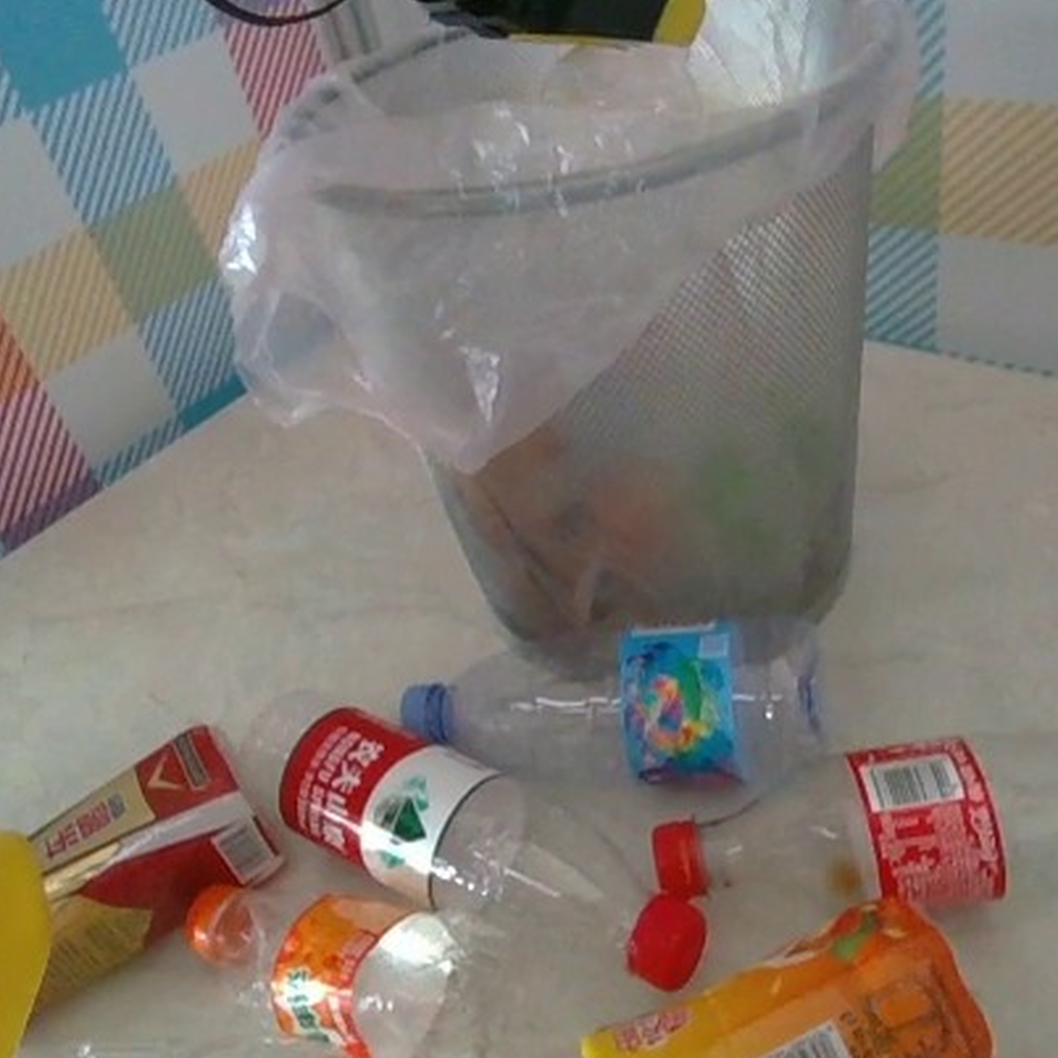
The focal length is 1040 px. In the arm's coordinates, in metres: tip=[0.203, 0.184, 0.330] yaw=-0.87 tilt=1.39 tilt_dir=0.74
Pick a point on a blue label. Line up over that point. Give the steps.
Blue label: pixel (680, 704)
Going straight down, the gripper lands: below the image
Offset right in the image ≈ 0.007 m
Offset up in the image ≈ 0.238 m
Image right, in the arm's axes = (cos(yaw), sin(yaw)) = (cos(-0.87), sin(-0.87)) = (0.645, -0.764)
Image up, in the arm's axes = (-sin(yaw), cos(yaw)) = (0.764, 0.645)
Move = offset right × image right + offset up × image up = 0.007 × (0.645, -0.764) + 0.238 × (0.764, 0.645) = (0.186, 0.148) m
New position = tip + move = (0.203, 0.184) + (0.186, 0.148) = (0.389, 0.332) m
Length of the move = √(0.186² + 0.148²) = 0.238 m
Lined up before the move (within 0.02 m)? 0.238 ≥ 0.02, so no
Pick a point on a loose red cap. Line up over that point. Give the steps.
Loose red cap: pixel (664, 935)
Going straight down, the gripper lands: below the image
Offset right in the image ≈ -0.010 m
Offset up in the image ≈ 0.151 m
Image right, in the arm's axes = (cos(yaw), sin(yaw)) = (cos(-0.87), sin(-0.87)) = (0.645, -0.764)
Image up, in the arm's axes = (-sin(yaw), cos(yaw)) = (0.764, 0.645)
Move = offset right × image right + offset up × image up = -0.010 × (0.645, -0.764) + 0.151 × (0.764, 0.645) = (0.109, 0.105) m
New position = tip + move = (0.203, 0.184) + (0.109, 0.105) = (0.312, 0.289) m
Length of the move = √(0.109² + 0.105²) = 0.151 m
Lined up before the move (within 0.02 m)? 0.151 ≥ 0.02, so no
